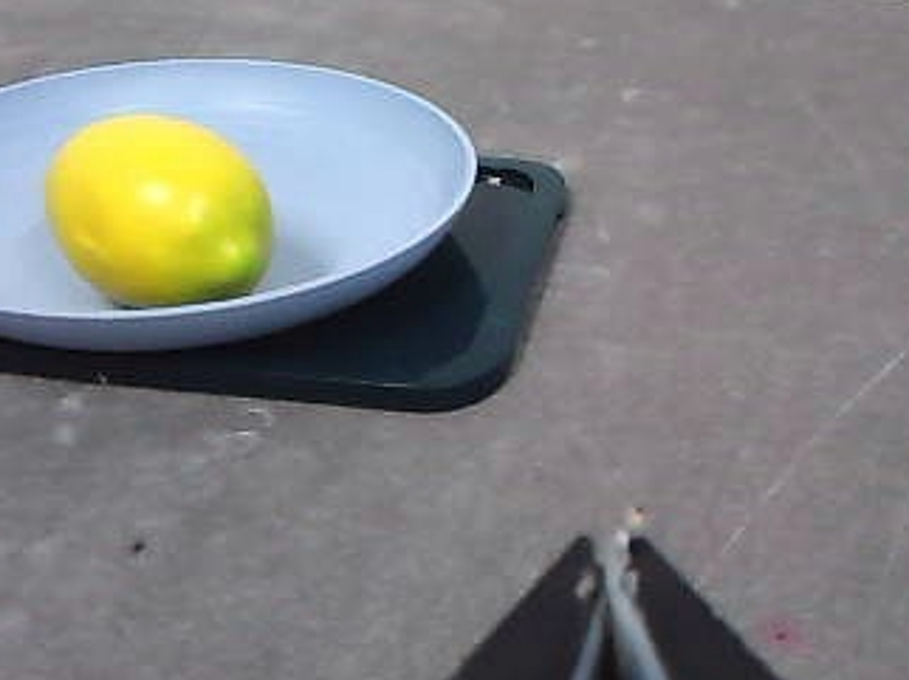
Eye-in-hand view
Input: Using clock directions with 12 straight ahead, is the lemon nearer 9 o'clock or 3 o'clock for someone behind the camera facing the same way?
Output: 9 o'clock
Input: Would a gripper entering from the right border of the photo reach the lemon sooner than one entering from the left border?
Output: no
